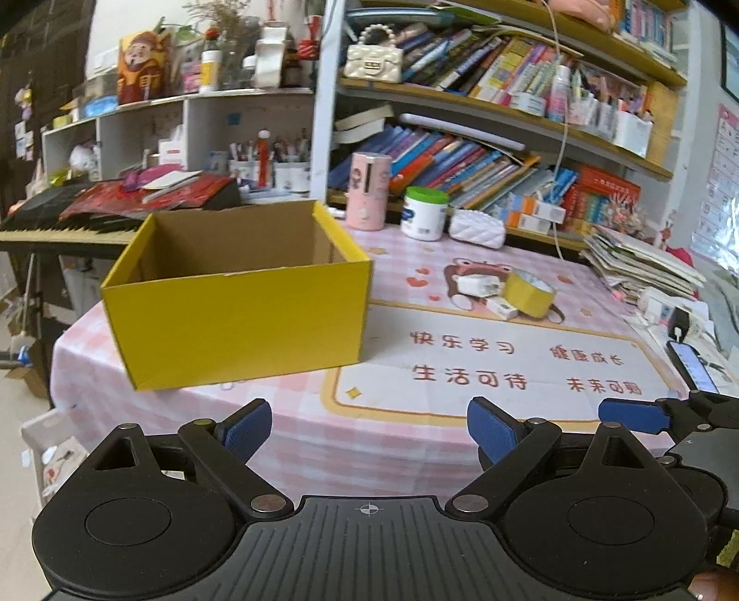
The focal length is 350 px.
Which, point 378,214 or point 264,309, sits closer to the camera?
point 264,309

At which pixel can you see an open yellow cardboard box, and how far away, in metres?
(235, 319), 0.279 metres

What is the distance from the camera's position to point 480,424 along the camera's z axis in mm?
127

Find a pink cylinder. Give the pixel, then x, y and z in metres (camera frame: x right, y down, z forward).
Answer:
(367,190), at (-0.008, -0.264, 0.675)

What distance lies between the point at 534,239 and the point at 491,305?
403 millimetres

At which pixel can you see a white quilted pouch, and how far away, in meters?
(476,227), 0.708 meters

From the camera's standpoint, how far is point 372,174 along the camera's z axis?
65.4 cm

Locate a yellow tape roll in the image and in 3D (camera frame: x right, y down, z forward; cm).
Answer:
(528, 290), at (22.9, -4.3, 46.8)

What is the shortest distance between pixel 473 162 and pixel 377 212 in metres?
0.30

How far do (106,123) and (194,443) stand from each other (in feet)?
4.16

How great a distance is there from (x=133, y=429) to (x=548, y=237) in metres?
0.90

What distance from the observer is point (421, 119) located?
2.311ft

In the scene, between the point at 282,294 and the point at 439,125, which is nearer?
the point at 282,294

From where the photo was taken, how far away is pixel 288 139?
906 millimetres

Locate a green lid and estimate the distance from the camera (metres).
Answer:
(427,196), 0.664 metres

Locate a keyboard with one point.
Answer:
[69, 227]

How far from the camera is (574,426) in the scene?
31.4 centimetres

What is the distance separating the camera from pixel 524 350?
42.2 centimetres

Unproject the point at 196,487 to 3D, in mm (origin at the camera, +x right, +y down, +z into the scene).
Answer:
(-37, 35, 60)

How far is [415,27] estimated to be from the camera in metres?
0.58

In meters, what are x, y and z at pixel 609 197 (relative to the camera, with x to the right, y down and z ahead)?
(0.647, -0.332, 0.733)

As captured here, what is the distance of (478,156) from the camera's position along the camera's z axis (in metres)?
0.76
